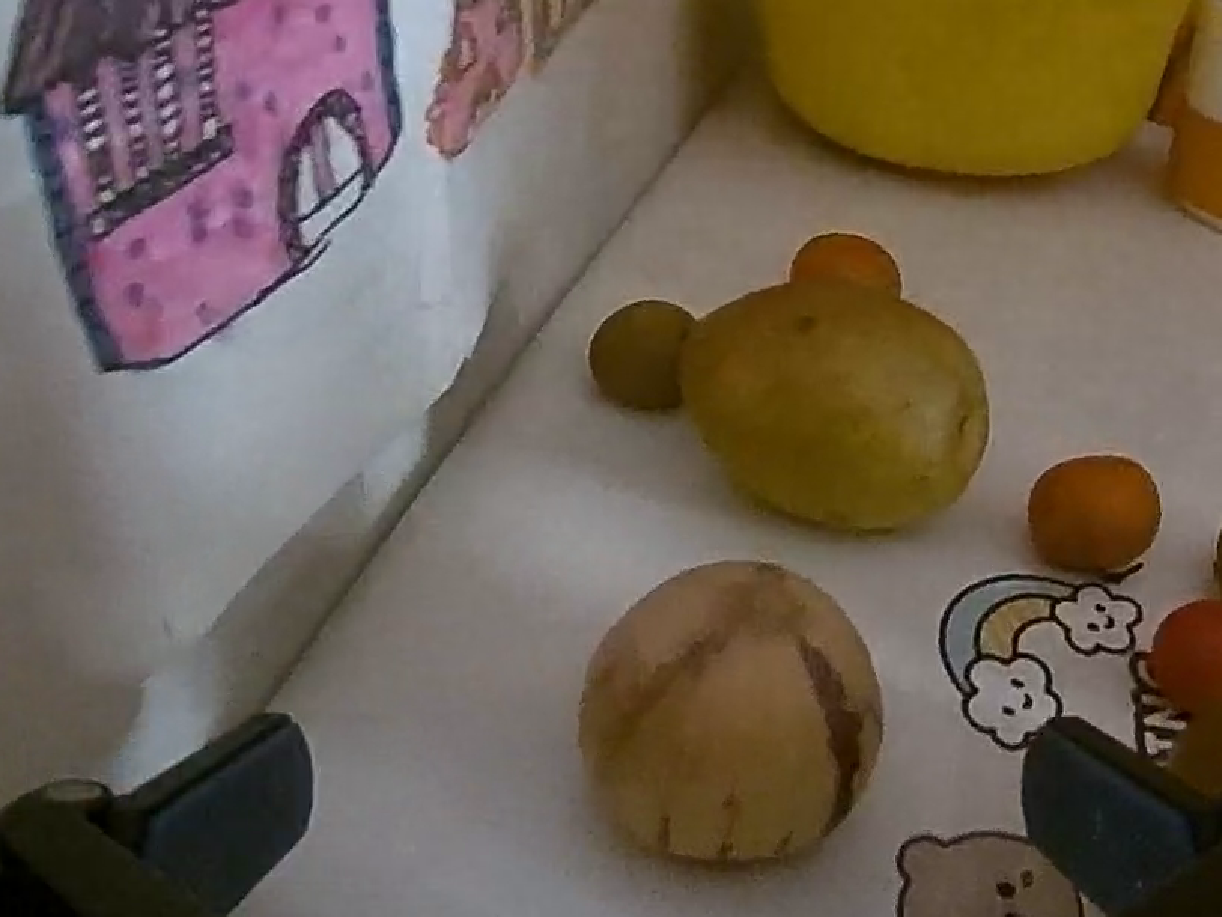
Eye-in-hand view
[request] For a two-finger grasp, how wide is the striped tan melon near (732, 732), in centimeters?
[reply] I'd say 4.6 cm.
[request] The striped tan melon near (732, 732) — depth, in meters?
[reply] The camera is 0.154 m from the striped tan melon near (732, 732).
